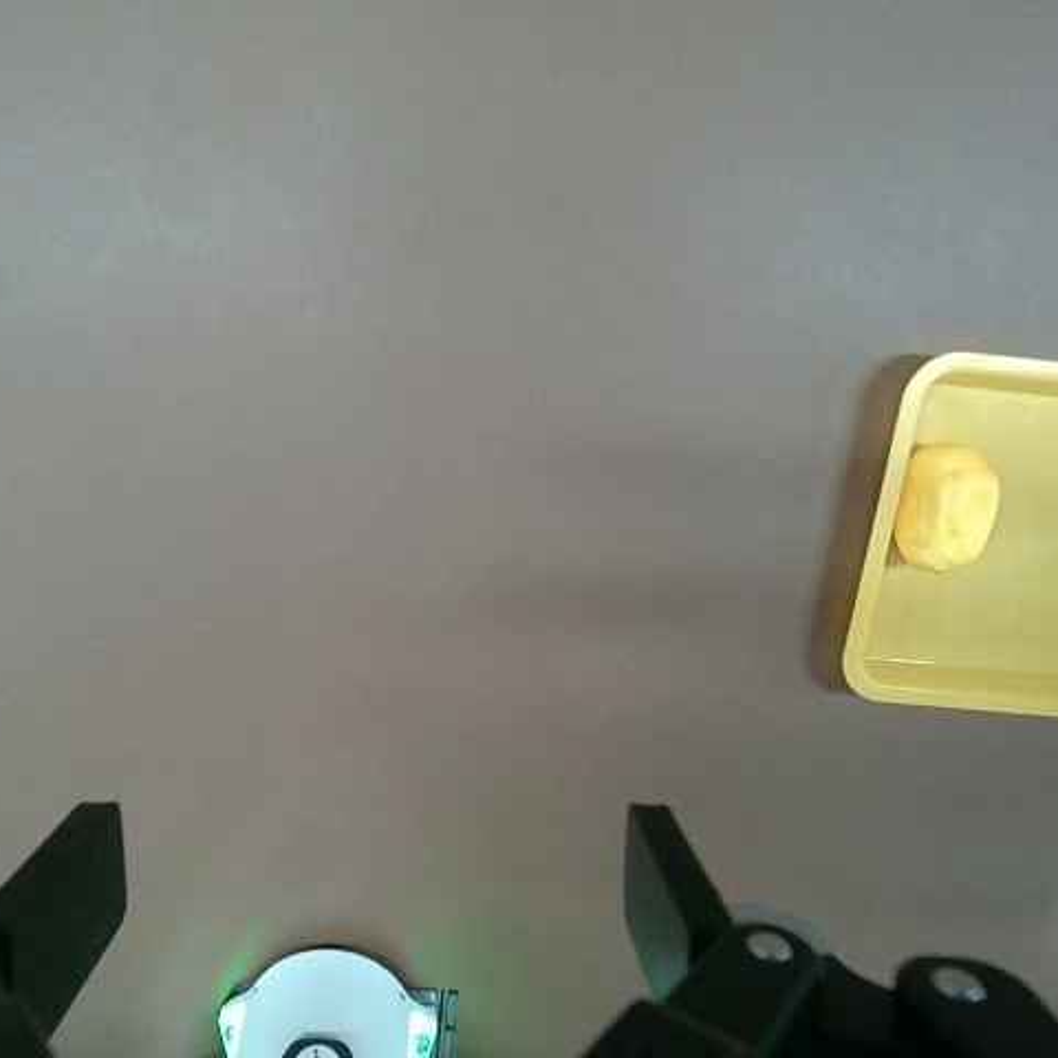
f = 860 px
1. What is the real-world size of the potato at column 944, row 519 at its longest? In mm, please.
90
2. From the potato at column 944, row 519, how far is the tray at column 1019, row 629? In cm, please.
14.9
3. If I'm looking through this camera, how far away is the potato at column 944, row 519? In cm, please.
59.1
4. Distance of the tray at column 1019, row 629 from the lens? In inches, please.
26.0
